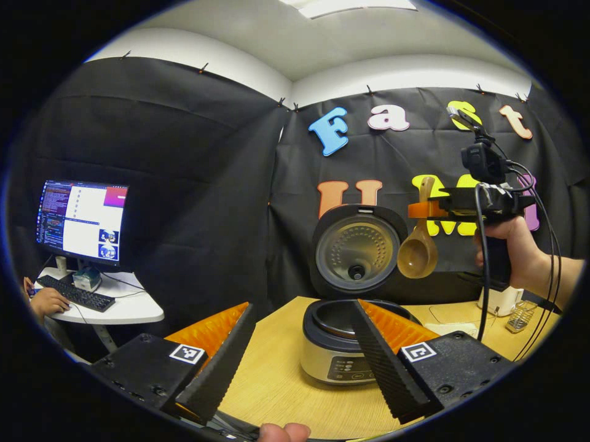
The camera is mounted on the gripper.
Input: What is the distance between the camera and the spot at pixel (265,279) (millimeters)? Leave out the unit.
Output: 1008
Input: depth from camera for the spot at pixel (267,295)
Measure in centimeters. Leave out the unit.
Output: 99.9
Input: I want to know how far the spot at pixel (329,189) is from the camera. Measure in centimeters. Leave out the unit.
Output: 94.7
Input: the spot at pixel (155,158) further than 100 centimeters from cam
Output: No
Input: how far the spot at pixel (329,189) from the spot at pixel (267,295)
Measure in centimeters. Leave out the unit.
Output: 72.7
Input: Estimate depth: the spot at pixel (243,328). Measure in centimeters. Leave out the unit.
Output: 10.8
